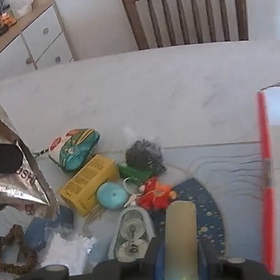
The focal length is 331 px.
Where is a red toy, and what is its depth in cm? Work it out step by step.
Position in the image: (157, 195)
Edge pixels: (148, 210), (164, 184)
Apparent size = √((164 - 148)² + (210 - 184)²) = 31 px
Actual size ≈ 3.3 cm
Depth = focal length · actual size / apparent size = 331 · 3.3 / 31 = 35.2 cm
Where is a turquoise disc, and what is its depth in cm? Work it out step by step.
Position in the image: (112, 196)
Edge pixels: (103, 206), (120, 185)
Apparent size = √((120 - 103)² + (206 - 185)²) = 27 px
Actual size ≈ 3.1 cm
Depth = focal length · actual size / apparent size = 331 · 3.1 / 27 = 38.0 cm
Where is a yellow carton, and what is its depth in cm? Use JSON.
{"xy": [89, 184], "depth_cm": 36.7}
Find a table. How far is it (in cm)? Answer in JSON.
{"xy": [190, 80], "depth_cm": 52.9}
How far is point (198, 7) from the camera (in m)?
1.13
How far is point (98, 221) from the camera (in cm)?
36.5
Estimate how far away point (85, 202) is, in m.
0.37
